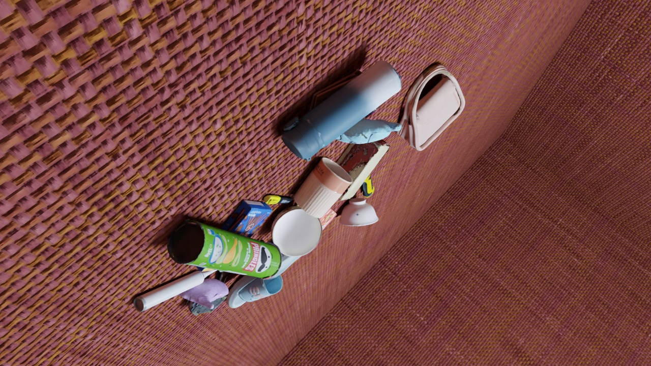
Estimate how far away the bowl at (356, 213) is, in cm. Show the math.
Opposite edges: (339, 219), (378, 218)
Physical size ≈ 11.6 cm
Apparent size = √((378 − 339)² + (219 − 218)²) = 39 px
Focal length ≈ 470 px
Depth = focal length × physical size ÷ apparent size = 470 × 11.6 ÷ 39 = 139.8 cm
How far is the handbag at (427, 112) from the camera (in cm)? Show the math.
Opposite edges: (455, 78), (399, 134)
Physical size ≈ 20.5 cm
Apparent size = √((455 − 399)² + (134 − 78)²) = 79 px
Depth = focal length × physical size ÷ apparent size = 470 × 20.5 ÷ 79 = 122.0 cm
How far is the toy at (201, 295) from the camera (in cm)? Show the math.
Opposite edges: (179, 295), (228, 290)
Physical size ≈ 9.6 cm
Apparent size = √((228 − 179)² + (295 − 290)²) = 49 px
Depth = focal length × physical size ÷ apparent size = 470 × 9.6 ÷ 49 = 92.1 cm
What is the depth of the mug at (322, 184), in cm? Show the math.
Opposite edges: (340, 165), (305, 211)
Physical size ≈ 12.4 cm
Apparent size = √((340 − 305)² + (211 − 165)²) = 58 px
Depth = focal length × physical size ÷ apparent size = 470 × 12.4 ÷ 58 = 100.5 cm
